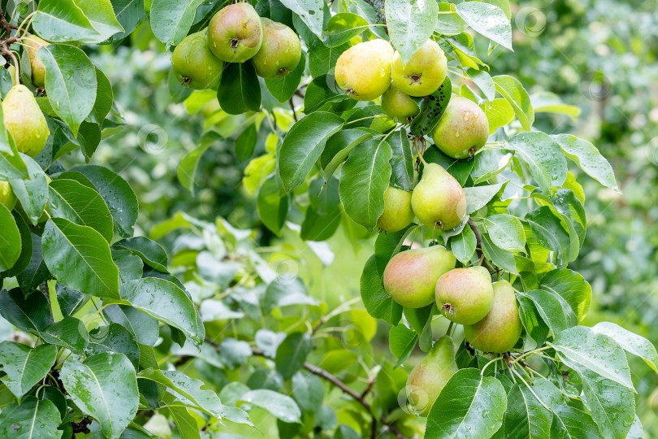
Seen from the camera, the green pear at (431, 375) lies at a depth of 845 mm.
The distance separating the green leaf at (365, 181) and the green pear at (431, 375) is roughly 196 mm.
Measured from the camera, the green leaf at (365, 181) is 817 mm away.
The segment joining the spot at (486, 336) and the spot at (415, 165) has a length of 180 mm.
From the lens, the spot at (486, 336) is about 804 mm away.
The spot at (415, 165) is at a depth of 869 mm.
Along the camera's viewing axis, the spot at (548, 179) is 836 mm out.
